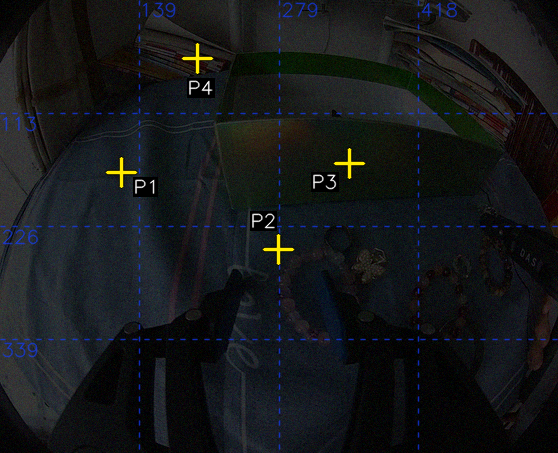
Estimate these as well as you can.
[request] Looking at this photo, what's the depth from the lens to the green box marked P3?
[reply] I'd estimate 132 millimetres.
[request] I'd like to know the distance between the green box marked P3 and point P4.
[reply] Around 403 millimetres.
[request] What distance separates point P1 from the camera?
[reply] Somewhere near 190 millimetres.
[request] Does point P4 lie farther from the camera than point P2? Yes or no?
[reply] Yes.
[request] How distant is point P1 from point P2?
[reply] Around 197 millimetres.
